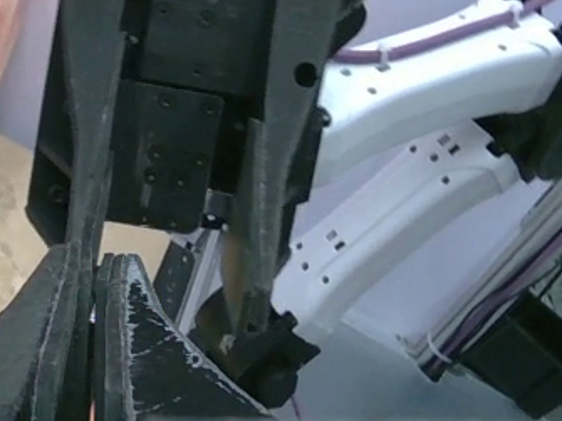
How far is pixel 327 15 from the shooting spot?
0.225 m

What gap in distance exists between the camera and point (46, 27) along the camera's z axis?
78.3cm

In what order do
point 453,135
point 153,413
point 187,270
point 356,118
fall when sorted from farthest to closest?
point 187,270
point 453,135
point 356,118
point 153,413

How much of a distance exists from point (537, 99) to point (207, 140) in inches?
11.91

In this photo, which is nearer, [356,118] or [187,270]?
[356,118]

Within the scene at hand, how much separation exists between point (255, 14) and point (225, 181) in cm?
5.6

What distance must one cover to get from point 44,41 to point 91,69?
2.132 ft

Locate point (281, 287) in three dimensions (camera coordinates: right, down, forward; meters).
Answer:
(-0.003, 0.056, 0.551)

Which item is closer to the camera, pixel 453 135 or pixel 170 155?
pixel 170 155

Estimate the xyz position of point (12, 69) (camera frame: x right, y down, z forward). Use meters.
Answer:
(-0.316, -0.166, 0.805)

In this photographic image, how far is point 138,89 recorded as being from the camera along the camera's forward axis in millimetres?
235

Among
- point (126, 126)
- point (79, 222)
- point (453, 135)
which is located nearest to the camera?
point (79, 222)

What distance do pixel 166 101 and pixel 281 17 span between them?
47mm

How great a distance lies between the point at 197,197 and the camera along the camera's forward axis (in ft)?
0.801

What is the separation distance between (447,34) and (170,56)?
0.260m

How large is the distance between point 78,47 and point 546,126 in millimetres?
370

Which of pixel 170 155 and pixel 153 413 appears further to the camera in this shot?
pixel 170 155

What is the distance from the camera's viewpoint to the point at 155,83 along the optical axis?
23.6 cm

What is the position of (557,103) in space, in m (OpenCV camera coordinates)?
(0.168, -0.068, 0.483)

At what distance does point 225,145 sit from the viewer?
242 mm

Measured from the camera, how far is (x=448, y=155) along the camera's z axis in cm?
53.2

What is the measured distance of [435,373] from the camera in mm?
904

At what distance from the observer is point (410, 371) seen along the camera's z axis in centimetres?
89.5
